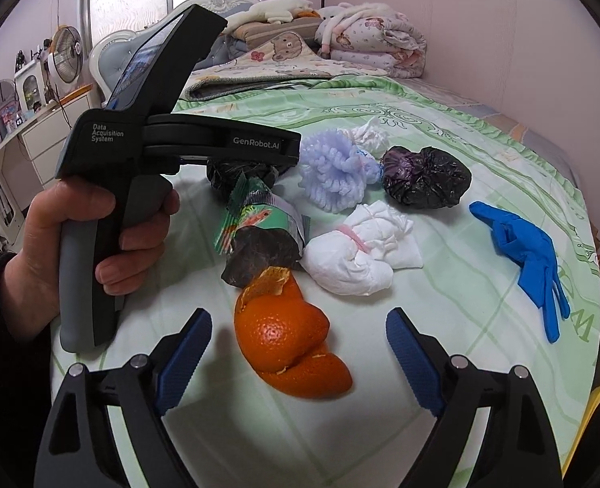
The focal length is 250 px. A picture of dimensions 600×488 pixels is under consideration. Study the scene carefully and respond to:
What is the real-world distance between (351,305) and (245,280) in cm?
6.4

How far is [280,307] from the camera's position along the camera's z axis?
10.9cm

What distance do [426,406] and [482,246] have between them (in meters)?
0.181

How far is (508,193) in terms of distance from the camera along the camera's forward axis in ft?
0.834

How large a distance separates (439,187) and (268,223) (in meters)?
0.152

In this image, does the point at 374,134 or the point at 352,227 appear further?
the point at 374,134

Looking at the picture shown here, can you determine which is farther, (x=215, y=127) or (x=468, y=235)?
(x=468, y=235)

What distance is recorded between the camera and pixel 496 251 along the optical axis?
17.7cm

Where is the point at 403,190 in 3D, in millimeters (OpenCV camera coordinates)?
(88, -46, 195)

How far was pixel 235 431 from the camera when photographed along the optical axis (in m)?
0.090

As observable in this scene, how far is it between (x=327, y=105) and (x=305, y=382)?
553 millimetres

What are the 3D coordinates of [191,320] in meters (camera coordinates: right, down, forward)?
(-0.047, 0.033, 0.096)

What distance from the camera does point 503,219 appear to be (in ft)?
0.597

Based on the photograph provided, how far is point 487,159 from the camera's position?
33.9 cm

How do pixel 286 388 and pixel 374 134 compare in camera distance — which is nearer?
pixel 286 388

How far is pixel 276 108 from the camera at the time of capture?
45.4cm

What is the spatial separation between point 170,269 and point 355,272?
0.406ft

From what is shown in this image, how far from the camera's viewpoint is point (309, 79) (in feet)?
2.254

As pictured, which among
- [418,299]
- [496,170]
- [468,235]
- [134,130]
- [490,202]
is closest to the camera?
[134,130]

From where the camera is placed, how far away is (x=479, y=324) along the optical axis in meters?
0.126

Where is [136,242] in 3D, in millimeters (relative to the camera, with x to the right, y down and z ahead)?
(-92, -1, 117)

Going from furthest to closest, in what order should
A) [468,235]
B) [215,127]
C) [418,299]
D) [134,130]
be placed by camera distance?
[468,235] → [418,299] → [215,127] → [134,130]
